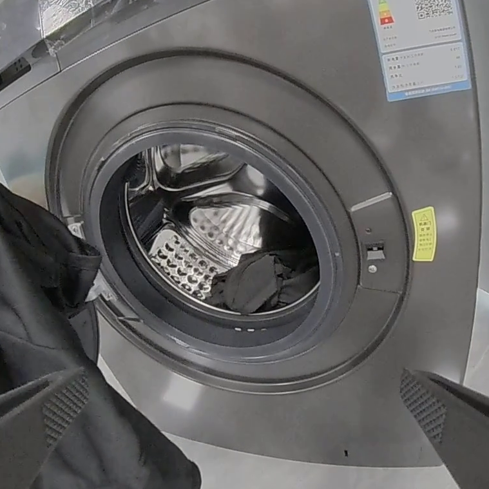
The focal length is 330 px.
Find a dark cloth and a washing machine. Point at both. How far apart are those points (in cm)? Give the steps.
Dark cloth: at (266, 282), depth ≈ 47.8 cm
Washing machine: at (236, 79), depth ≈ 27.9 cm
Offset in the image plane ≈ 22.6 cm
Depth offset = 47.8 - 27.9 = 19.9 cm
Straight-line distance = √(offset in the image plane² + depth offset²) = √(22.6² + 19.9²) = 30.1 cm
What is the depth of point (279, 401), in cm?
44.0
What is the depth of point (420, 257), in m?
0.281
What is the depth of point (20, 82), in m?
0.352
